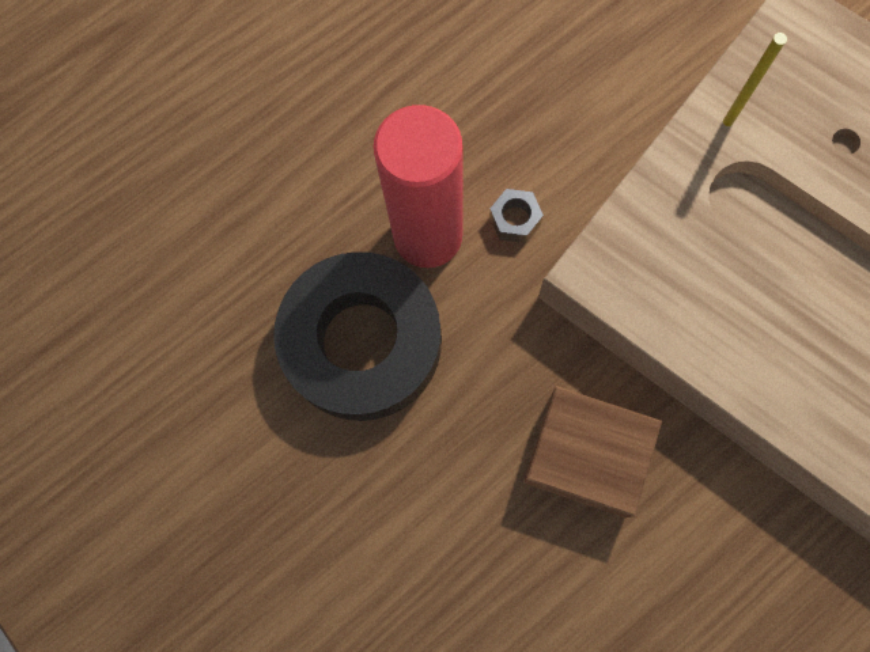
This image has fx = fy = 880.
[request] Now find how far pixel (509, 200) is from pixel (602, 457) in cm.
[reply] 11.3 cm
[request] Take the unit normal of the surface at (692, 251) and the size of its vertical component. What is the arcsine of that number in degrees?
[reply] 90°
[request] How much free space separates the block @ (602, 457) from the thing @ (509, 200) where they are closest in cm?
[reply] 6.6 cm
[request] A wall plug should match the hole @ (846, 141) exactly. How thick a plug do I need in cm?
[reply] 1.1 cm
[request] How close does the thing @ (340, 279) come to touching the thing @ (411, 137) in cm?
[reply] 0.6 cm
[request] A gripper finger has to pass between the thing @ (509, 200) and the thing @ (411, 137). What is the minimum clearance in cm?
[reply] 1.3 cm
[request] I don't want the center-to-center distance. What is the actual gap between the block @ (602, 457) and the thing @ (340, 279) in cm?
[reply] 4.7 cm
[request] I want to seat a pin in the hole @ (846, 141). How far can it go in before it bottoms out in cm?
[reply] 0.6 cm
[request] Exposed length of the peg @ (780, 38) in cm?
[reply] 6.0 cm
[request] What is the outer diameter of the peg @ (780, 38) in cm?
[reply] 0.4 cm
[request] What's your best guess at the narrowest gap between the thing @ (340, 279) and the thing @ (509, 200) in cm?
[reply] 4.0 cm
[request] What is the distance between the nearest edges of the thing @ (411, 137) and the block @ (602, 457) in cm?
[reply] 7.0 cm
